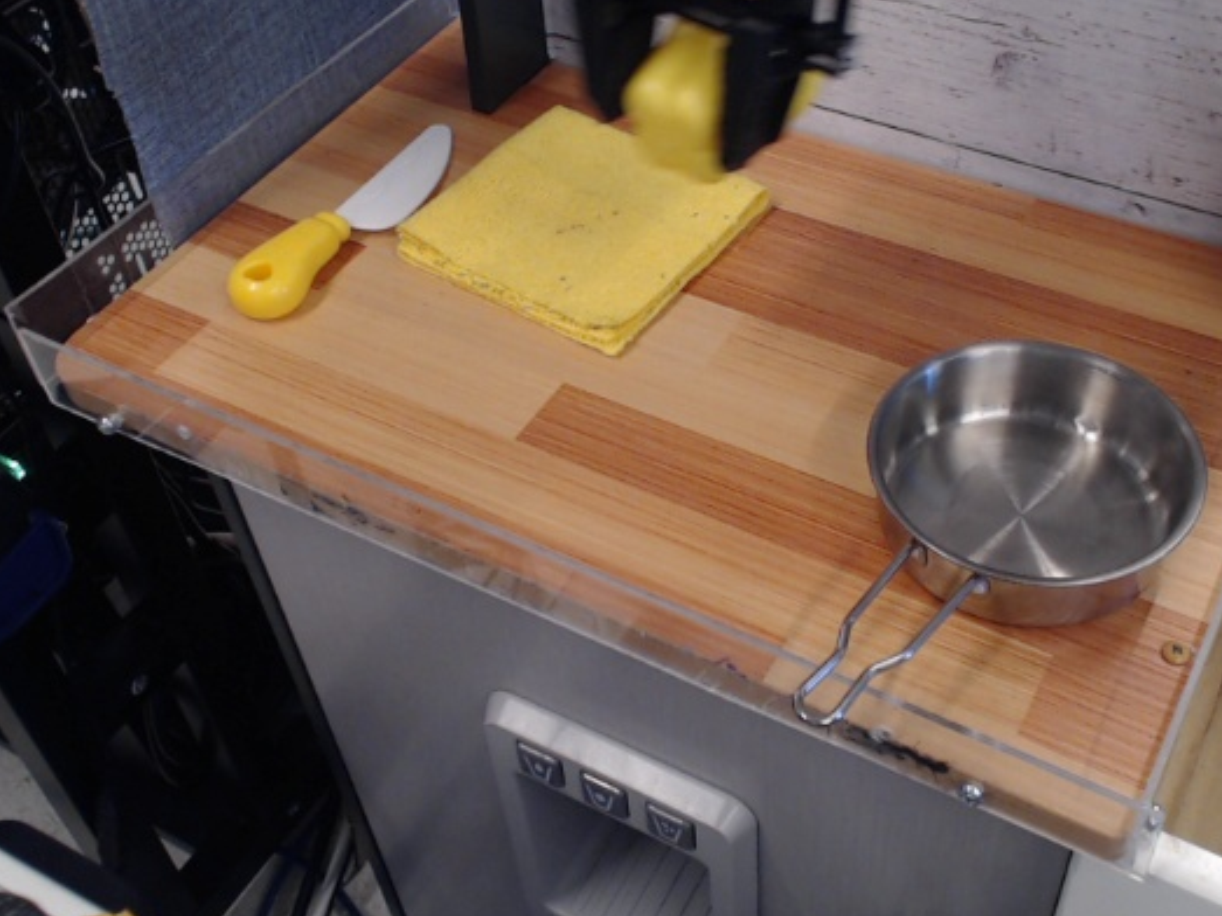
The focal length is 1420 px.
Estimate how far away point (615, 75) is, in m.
0.431
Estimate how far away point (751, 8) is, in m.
0.395
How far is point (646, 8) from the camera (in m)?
0.429
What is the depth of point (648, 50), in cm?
44.1
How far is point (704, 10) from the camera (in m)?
0.401
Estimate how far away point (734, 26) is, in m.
0.387
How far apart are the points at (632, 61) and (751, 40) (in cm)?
6.1
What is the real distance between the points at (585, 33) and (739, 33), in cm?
5.5
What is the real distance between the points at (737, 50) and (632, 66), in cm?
5.6
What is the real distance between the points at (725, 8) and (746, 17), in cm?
0.9
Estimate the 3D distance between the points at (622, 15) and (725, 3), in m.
0.038
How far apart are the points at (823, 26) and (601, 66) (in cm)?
7.3
